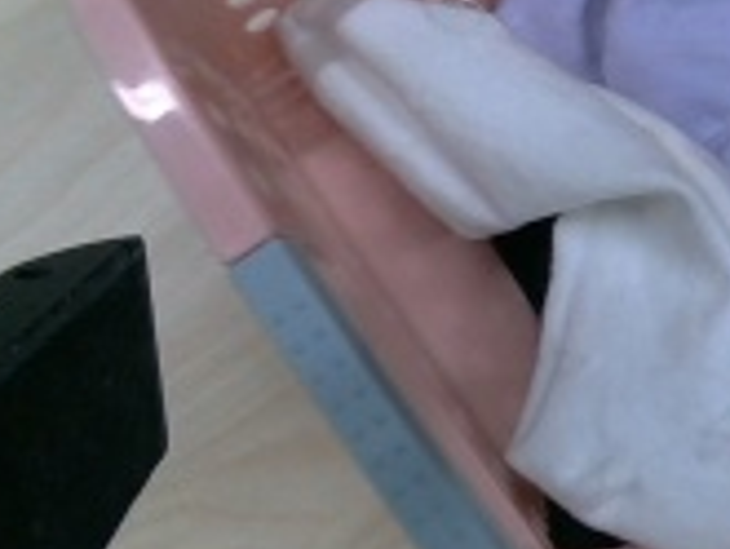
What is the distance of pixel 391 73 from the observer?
0.218 m

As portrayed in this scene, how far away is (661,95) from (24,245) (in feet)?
0.545

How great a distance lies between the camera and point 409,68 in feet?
0.708

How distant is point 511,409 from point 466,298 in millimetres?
30

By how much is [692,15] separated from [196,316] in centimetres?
14.6

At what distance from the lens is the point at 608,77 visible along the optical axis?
232mm

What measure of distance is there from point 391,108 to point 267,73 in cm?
4.4

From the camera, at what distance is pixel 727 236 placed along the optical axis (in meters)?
0.189

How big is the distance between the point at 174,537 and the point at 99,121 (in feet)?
0.356

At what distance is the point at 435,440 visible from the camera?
17.1 centimetres

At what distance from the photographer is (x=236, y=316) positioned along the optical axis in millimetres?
256

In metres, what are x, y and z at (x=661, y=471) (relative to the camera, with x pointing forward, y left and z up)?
(0.187, -0.060, -0.040)

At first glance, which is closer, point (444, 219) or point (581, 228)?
point (581, 228)

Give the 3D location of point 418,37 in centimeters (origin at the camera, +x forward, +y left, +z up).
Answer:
(21.6, -1.2, 5.3)

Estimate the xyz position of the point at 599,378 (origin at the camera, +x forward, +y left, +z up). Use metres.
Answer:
(0.194, -0.049, -0.022)

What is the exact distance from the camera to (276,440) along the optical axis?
25.2 cm

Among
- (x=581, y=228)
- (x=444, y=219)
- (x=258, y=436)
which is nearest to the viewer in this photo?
(x=581, y=228)

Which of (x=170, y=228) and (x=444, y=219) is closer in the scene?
(x=444, y=219)

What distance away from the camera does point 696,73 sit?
0.226m

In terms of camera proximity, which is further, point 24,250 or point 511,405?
point 24,250

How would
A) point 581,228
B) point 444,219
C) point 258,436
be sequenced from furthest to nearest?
point 258,436, point 444,219, point 581,228

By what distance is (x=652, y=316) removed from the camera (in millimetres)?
196

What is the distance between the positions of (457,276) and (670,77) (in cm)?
7.3
